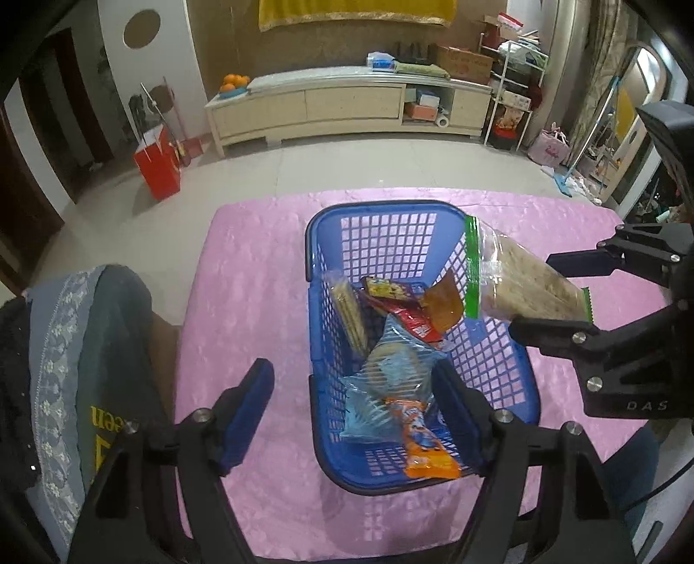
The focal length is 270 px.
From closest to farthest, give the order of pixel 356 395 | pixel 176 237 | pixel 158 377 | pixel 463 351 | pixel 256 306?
pixel 356 395 → pixel 463 351 → pixel 256 306 → pixel 158 377 → pixel 176 237

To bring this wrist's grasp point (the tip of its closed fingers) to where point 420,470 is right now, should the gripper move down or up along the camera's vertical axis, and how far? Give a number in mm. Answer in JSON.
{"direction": "down", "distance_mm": 70}

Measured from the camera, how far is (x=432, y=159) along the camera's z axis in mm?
1315

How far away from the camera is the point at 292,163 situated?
128.4cm

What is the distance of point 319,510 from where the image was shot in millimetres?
217

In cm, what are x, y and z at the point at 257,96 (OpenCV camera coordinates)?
(-50.3, -105.1, 108.8)

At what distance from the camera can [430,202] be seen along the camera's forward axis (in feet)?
0.902

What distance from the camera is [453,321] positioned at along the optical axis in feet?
0.974

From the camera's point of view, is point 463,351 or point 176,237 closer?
point 463,351

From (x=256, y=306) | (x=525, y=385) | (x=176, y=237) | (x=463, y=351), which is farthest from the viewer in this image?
(x=176, y=237)

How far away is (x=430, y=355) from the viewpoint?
236 millimetres

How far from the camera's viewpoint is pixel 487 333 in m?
0.236

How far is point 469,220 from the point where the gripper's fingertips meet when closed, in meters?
0.105

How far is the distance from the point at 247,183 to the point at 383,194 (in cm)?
101.5

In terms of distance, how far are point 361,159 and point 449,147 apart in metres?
0.590

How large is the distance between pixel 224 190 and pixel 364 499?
1.390 metres

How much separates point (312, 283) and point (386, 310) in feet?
0.356

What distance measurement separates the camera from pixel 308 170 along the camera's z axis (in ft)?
4.085

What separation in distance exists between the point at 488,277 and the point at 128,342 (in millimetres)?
623

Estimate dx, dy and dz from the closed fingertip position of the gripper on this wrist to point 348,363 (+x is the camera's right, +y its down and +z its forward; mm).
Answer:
(-3, 46, 163)

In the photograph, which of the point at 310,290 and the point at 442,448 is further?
the point at 310,290

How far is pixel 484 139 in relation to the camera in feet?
4.743

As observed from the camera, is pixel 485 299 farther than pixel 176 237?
No

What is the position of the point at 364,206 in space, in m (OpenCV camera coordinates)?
(0.014, -0.089, 0.271)

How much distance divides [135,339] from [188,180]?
1.234 meters

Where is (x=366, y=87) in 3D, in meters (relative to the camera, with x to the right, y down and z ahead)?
(0.082, -1.107, 1.139)

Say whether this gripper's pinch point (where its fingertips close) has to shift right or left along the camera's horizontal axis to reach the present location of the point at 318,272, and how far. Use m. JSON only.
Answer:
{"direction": "left", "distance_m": 0.029}
